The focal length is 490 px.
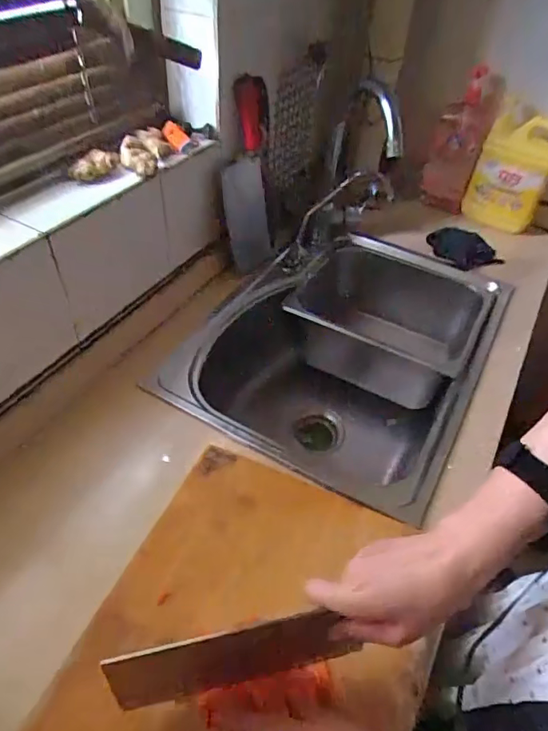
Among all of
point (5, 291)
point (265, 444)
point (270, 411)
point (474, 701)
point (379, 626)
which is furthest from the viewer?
point (270, 411)

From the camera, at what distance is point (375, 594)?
0.37 m

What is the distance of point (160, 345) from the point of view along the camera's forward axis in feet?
2.48

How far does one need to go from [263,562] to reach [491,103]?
0.94m

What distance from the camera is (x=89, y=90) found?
63.6cm

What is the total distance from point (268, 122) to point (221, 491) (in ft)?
2.22

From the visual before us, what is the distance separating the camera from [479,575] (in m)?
0.36

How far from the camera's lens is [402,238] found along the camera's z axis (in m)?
1.03

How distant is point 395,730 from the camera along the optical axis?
0.44 meters

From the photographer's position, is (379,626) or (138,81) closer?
(379,626)

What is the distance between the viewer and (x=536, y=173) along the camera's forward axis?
972mm

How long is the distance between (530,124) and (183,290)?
0.76 m

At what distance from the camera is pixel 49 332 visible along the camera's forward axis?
0.65 meters

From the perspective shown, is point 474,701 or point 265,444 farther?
point 265,444

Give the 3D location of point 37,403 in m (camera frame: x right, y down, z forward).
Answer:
(-0.304, 0.049, 0.637)

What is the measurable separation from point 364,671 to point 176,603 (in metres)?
0.19

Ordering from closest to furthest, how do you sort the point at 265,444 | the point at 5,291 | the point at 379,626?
the point at 379,626
the point at 5,291
the point at 265,444

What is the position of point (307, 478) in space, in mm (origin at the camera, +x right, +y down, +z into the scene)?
(43, 143, 625)

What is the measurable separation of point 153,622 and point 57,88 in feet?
1.99

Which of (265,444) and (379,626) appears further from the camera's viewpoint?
(265,444)

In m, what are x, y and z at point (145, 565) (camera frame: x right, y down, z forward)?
(-0.134, 0.208, 0.516)

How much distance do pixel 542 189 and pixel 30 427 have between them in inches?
39.44

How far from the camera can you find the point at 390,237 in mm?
1041
